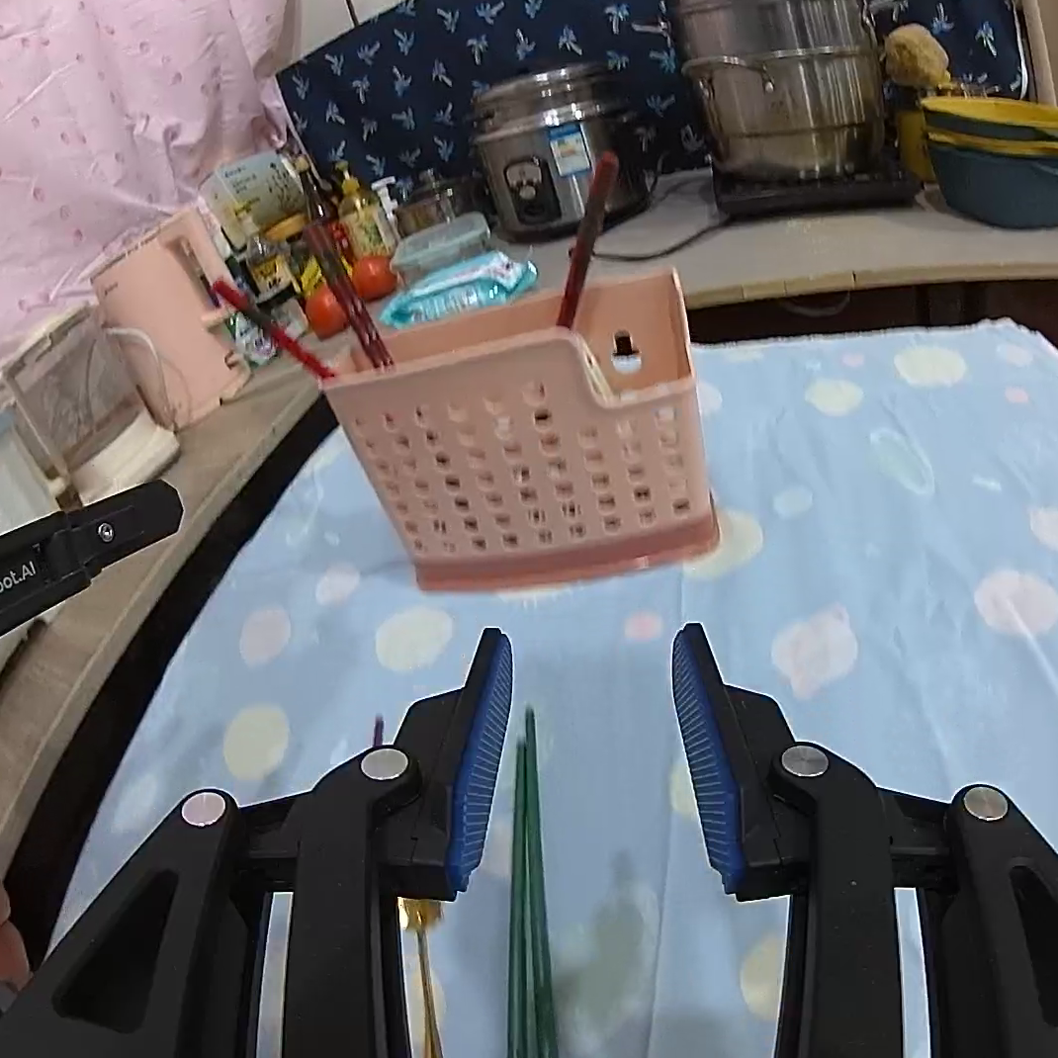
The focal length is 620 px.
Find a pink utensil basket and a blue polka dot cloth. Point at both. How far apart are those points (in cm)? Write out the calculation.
Pink utensil basket: pixel (524, 449), depth ≈ 29.7 cm
Blue polka dot cloth: pixel (958, 578), depth ≈ 27.1 cm
Difference in the image plane ≈ 22.9 cm
Depth difference = 29.7 − 27.1 = 2.6 cm
Total distance = √(difference in the image plane² + depth difference²) = √(22.9² + 2.6²) = 23.0 cm
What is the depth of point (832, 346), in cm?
47.9
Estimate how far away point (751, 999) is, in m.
0.157
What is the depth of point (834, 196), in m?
0.667
